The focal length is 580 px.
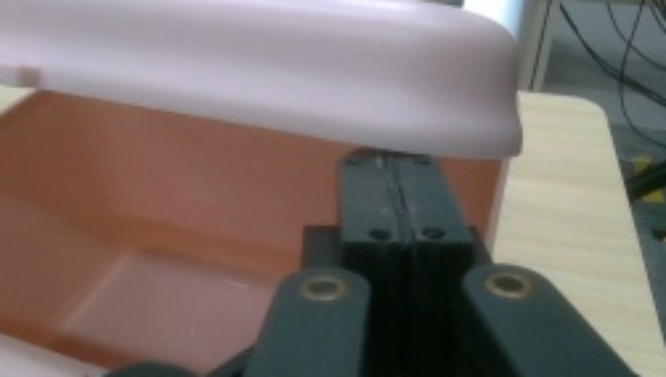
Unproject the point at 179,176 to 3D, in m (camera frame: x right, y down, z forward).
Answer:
(-0.084, -0.007, 0.316)

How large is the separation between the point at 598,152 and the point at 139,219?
332mm

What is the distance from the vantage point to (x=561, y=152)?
43.6cm

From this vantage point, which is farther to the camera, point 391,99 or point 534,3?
point 534,3

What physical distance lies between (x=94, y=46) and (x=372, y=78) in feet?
0.181

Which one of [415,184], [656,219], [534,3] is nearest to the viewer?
[415,184]

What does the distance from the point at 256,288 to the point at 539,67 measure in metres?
1.470

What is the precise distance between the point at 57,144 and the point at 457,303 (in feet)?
0.853

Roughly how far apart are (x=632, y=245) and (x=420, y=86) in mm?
322

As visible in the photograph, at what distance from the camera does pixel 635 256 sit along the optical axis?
0.352 meters

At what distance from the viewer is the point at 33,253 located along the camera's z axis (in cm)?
28.1

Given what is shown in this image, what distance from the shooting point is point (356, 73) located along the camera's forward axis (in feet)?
0.300

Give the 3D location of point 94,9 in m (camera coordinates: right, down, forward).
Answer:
(-0.044, -0.033, 0.103)

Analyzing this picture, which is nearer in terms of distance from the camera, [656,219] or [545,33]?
[656,219]

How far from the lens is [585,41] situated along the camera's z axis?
1776 mm

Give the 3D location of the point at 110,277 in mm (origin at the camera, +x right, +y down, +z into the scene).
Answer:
(-129, 51, 337)

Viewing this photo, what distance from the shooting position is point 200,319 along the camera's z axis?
317 mm

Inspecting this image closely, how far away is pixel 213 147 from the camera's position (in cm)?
29.7

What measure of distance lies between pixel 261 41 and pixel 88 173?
0.802ft

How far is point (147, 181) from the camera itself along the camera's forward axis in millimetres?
323

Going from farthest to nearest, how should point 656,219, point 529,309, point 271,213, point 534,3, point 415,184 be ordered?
point 534,3 > point 656,219 > point 271,213 > point 415,184 > point 529,309

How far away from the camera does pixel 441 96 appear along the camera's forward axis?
9.3cm

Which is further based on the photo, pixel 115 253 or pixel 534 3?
pixel 534 3
